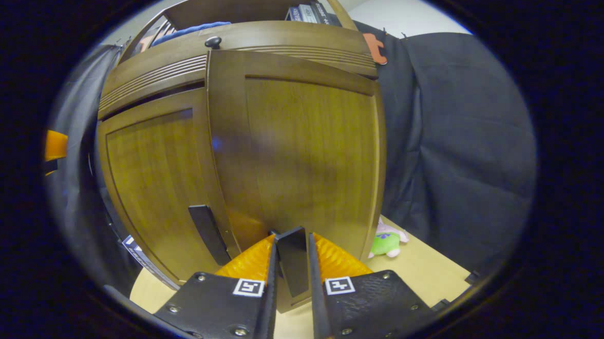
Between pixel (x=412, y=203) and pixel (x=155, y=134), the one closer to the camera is pixel (x=155, y=134).
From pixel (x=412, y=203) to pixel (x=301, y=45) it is 119.4 centimetres.
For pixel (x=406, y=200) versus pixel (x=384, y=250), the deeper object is pixel (x=406, y=200).
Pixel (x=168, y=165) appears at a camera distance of 19.1 centimetres.
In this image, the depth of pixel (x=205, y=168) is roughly 21.2 centimetres.
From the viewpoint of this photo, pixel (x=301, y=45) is 18.8 centimetres away.
